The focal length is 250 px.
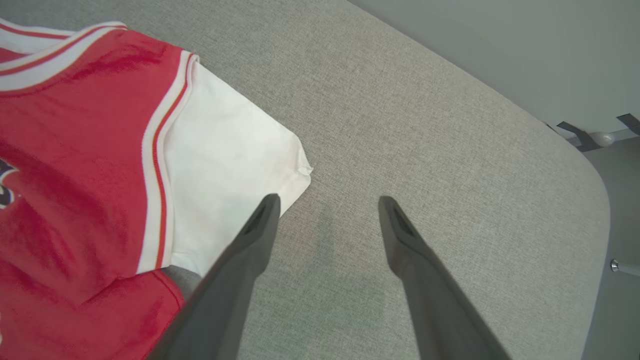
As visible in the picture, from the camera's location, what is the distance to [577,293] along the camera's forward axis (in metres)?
0.241

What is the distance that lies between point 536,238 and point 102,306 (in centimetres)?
36.2

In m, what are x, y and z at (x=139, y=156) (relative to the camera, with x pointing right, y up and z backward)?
(-0.125, 0.016, -0.168)

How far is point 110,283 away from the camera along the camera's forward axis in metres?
0.150

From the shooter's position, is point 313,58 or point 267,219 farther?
point 313,58

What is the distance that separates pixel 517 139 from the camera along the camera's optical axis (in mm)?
254

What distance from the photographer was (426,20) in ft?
1.365

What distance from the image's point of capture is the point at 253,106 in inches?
7.55

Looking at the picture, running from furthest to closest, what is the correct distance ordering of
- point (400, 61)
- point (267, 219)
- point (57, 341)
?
point (400, 61) → point (57, 341) → point (267, 219)

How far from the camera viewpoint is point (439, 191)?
21.9cm

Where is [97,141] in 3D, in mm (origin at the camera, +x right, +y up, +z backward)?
(-154, 27, -165)

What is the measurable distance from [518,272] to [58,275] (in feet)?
1.174

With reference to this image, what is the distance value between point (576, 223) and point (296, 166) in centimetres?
30.9

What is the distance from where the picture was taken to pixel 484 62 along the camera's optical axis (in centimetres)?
43.4

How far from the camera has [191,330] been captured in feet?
0.175

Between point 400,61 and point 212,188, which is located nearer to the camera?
point 212,188

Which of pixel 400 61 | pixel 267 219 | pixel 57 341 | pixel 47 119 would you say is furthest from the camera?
pixel 400 61

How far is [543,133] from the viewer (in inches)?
10.74

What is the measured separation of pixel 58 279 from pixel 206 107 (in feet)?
0.466

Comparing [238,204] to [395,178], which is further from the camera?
[395,178]

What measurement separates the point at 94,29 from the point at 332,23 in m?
0.197

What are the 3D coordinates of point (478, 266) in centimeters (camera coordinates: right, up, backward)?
(14.4, -7.8, -21.6)

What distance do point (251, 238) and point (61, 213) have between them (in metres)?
0.154
